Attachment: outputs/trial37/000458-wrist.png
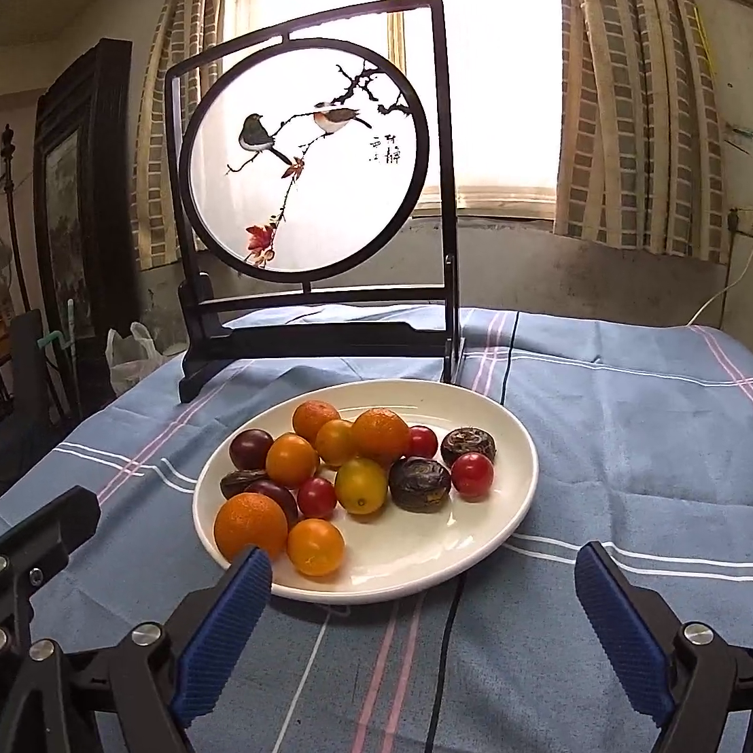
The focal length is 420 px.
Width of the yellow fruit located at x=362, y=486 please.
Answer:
Something like 0.036 m.
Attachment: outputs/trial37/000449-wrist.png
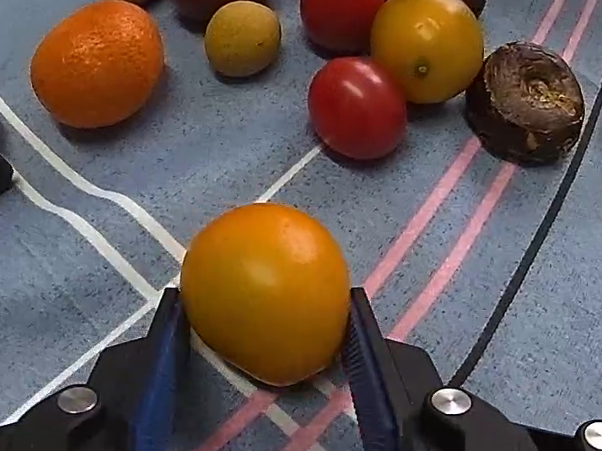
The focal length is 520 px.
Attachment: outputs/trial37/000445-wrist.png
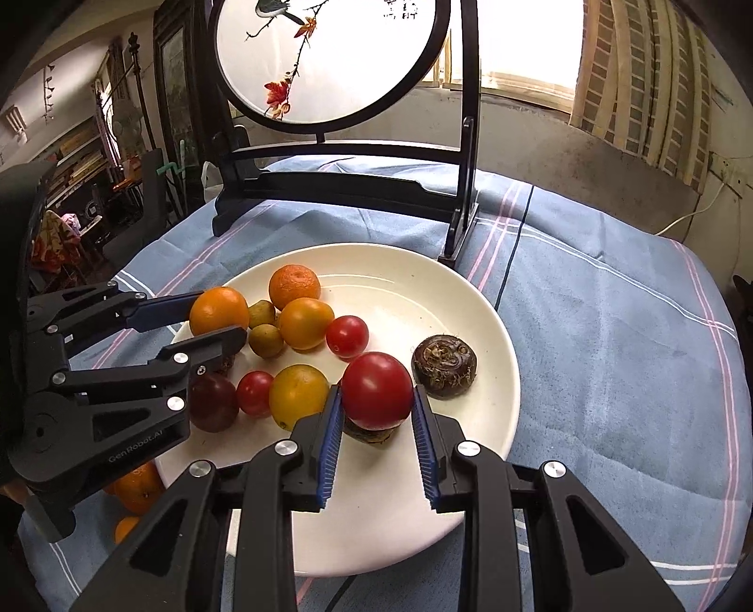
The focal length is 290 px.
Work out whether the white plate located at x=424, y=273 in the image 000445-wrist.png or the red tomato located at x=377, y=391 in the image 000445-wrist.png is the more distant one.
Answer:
The white plate lies farther out.
